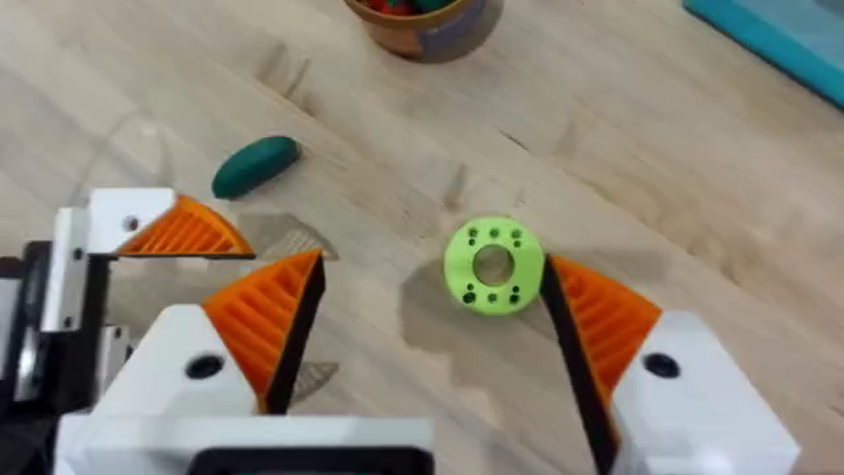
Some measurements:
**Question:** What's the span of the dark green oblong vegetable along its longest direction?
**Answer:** about 8.5cm

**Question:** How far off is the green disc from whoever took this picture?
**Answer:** about 42.8cm

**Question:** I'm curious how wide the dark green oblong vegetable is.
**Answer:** about 3.3cm

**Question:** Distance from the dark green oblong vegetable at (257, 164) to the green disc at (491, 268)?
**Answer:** about 22.1cm

